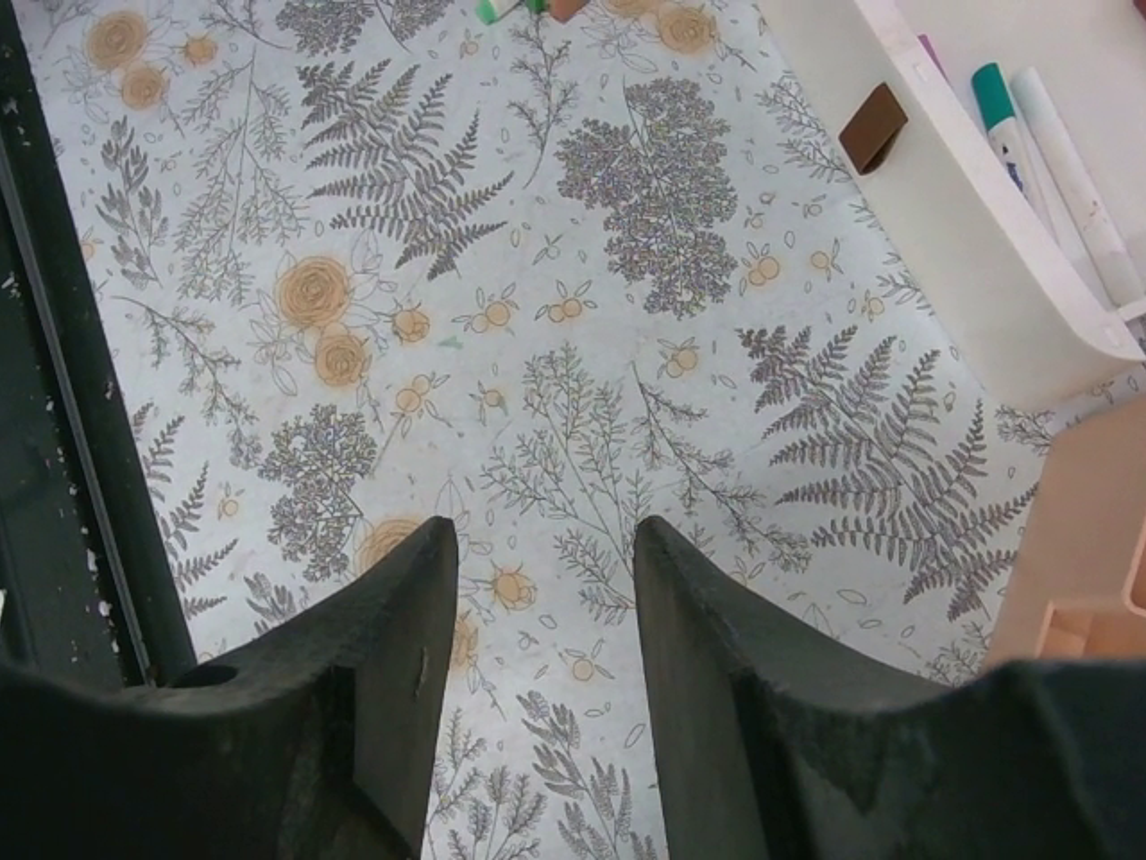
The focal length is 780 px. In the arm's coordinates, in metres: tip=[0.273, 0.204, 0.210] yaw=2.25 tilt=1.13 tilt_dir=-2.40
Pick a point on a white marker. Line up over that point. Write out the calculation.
White marker: at (1060, 153)
Going straight down, the gripper lands at: (609, 592)
Offset right in the image ≈ 0.209 m
Offset up in the image ≈ 0.189 m
Image right, in the arm's axes = (cos(yaw), sin(yaw)) = (cos(2.25), sin(2.25)) = (-0.628, 0.778)
Image up, in the arm's axes = (-sin(yaw), cos(yaw)) = (-0.778, -0.628)
Move = offset right · image right + offset up · image up = 0.209 · (-0.628, 0.778) + 0.189 · (-0.778, -0.628) = (-0.278, 0.044) m
Target = tip + move = (0.273, 0.204) + (-0.278, 0.044) = (-0.005, 0.248) m
Length of the move = √((-0.278)² + 0.044²) = 0.281 m
Lined up before the move (within 0.02 m)? 0.281 ≥ 0.02, so no
